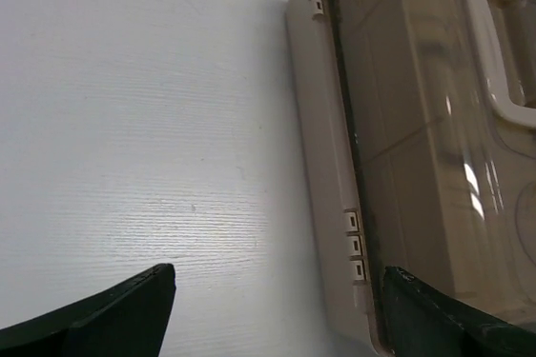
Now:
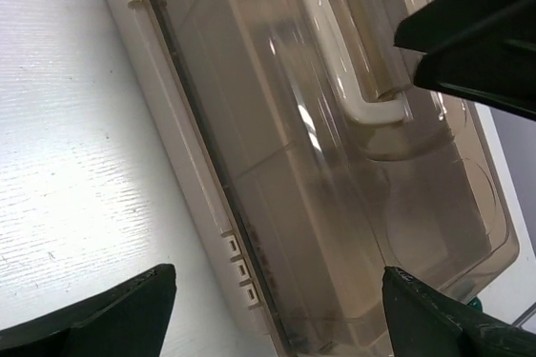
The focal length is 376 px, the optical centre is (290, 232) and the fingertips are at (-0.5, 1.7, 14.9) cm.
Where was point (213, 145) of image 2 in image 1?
[353, 134]
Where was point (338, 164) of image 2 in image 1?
[477, 147]
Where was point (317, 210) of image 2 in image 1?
[448, 184]
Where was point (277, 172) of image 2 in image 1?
[412, 151]
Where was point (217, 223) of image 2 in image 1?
[343, 199]
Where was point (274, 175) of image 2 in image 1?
[408, 154]
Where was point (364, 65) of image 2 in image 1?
[514, 76]
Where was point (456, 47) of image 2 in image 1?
out of view
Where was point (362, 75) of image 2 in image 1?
[512, 82]
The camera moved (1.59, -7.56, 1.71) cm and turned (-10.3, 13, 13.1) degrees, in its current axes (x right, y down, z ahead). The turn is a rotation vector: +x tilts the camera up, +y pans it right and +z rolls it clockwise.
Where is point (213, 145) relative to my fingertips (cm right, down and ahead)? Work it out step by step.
In image 1: (353, 134)
Lens distortion: small
With the camera's turn undone = (353, 134) rotated by (10.3, -13, -13.1) degrees = (236, 56)
Shift in y = 56 - 145 = -89 px
Pixels from centre = 56 - 232 = -176 px
Depth = (focal length * move down - pixels from centre * move ahead) / shift = (376 * (-7.56) - (-176) * 1.71) / (-89) = (-2842.56 - (-300.96)) / (-89) = -2541.6 / (-89) = 28.6 cm
Right of the camera = (x - centre x) * depth / focal length = (213 - 290) * 28.6 / 376 = -5.9 cm
Down from the camera = (y - centre y) * depth / focal length = (145 - 232) * 28.6 / 376 = -6.6 cm
Offset = (right, down, depth) - fingertips = (-5.9, -6.6, 28.6) - (-0.5, 1.7, 14.9) = (-5.4, -8.3, 13.7) cm
Is that point where the fingertips would close? no
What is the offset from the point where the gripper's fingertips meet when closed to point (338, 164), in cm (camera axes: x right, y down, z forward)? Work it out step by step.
In image 1: (477, 147)
Lens distortion: small
With the camera's turn undone = (477, 147) rotated by (10.3, -13, -13.1) degrees = (358, 51)
Shift in y = 51 - 164 = -113 px
Pixels from centre = 51 - 232 = -181 px
Depth = (focal length * move down - pixels from centre * move ahead) / shift = (376 * (-7.56) - (-181) * 1.71) / (-113) = (-2842.56 - (-309.51)) / (-113) = -2533.05 / (-113) = 22.4 cm
Right of the camera = (x - centre x) * depth / focal length = (338 - 290) * 22.4 / 376 = 2.9 cm
Down from the camera = (y - centre y) * depth / focal length = (164 - 232) * 22.4 / 376 = -4.1 cm
Offset = (right, down, depth) - fingertips = (2.9, -4.1, 22.4) - (-0.5, 1.7, 14.9) = (3.4, -5.8, 7.5) cm
Is that point where the fingertips would close? no
